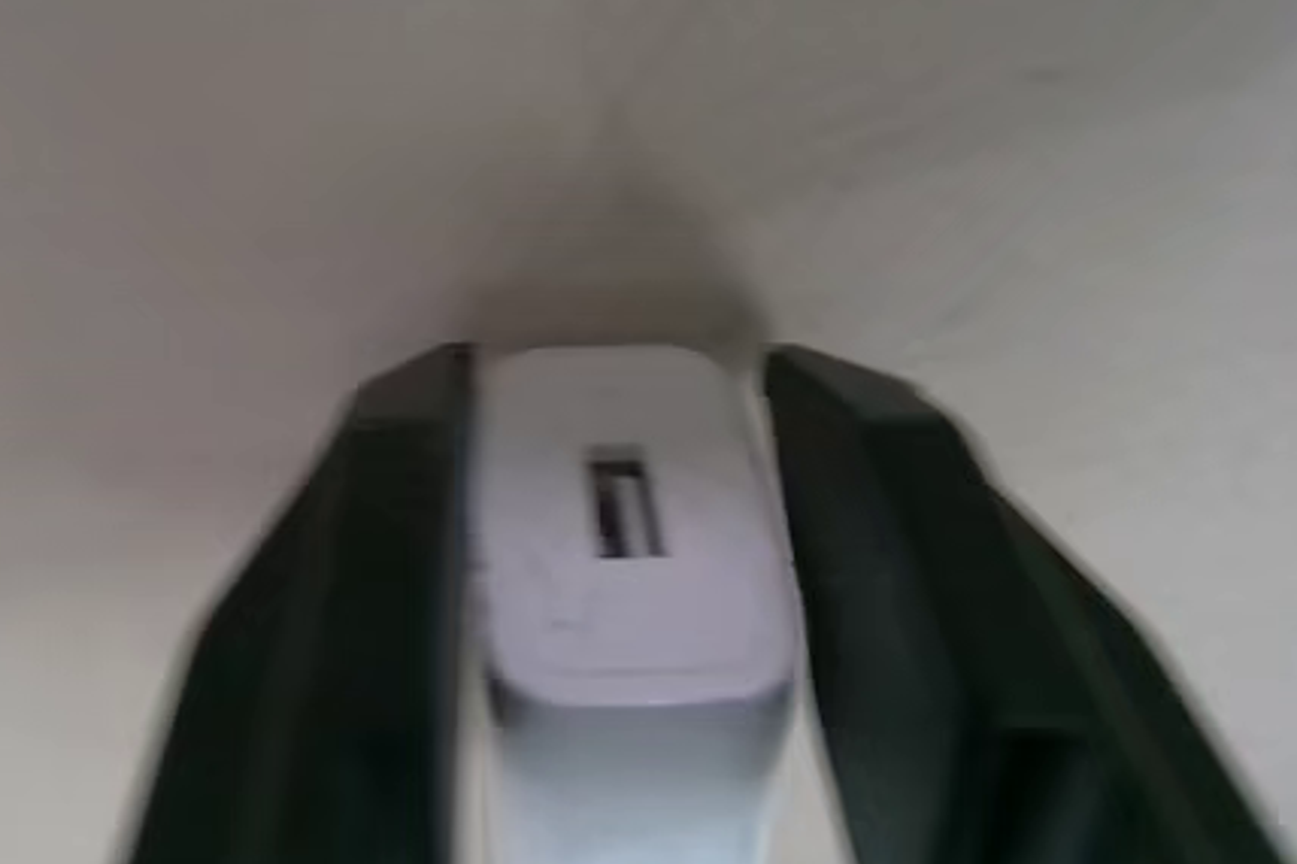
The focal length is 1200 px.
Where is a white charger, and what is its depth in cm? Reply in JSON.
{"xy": [634, 577], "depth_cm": 9.0}
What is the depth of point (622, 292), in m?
0.108
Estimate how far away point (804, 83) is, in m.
0.097
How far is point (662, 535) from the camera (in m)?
0.093
